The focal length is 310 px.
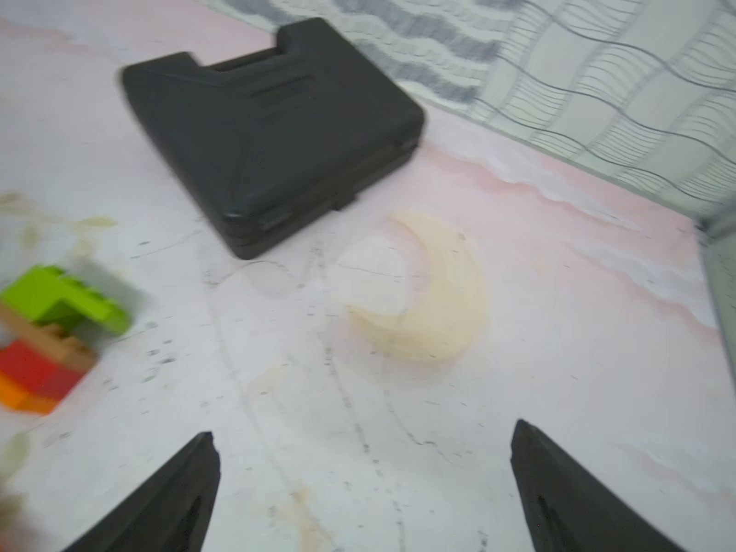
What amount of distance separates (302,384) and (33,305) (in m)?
0.181

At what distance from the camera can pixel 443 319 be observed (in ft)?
0.952

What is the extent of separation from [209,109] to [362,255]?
176 millimetres

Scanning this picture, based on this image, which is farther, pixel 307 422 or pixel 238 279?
pixel 238 279

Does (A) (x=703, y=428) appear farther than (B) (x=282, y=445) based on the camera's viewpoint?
Yes

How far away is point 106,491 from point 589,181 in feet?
1.895

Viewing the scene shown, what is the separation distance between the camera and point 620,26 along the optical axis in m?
0.334

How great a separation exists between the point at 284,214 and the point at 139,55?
0.994 feet

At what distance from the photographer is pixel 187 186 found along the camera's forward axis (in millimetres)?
248

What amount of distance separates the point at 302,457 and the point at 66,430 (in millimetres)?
153

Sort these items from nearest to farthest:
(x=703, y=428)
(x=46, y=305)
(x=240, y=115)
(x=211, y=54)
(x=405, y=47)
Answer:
(x=46, y=305)
(x=240, y=115)
(x=703, y=428)
(x=211, y=54)
(x=405, y=47)

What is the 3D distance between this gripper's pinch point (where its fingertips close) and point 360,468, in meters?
0.153

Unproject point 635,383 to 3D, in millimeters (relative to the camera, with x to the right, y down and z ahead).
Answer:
(257, 97, 303)

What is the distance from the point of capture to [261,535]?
0.651 ft

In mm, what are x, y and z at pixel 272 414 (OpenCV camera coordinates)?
(-70, 95, 228)

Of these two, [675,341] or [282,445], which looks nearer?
[282,445]

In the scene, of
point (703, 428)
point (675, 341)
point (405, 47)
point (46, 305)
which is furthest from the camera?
point (405, 47)

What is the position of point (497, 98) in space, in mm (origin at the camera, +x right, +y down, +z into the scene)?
(180, -230, 427)

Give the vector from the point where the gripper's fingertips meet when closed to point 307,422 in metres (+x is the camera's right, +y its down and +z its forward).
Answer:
(-0.044, 0.052, 0.135)

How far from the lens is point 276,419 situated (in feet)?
0.747

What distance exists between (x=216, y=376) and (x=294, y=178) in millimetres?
153

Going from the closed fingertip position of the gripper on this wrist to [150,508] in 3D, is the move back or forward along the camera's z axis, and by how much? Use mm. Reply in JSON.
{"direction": "back", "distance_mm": 29}

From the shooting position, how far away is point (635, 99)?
381 millimetres

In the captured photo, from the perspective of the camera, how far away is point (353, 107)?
0.961 ft

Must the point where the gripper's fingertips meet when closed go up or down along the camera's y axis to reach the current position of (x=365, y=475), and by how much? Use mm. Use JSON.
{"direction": "down", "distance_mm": 84}

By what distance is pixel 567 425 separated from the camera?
0.888 ft

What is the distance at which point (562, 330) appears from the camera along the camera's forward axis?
1.025 ft
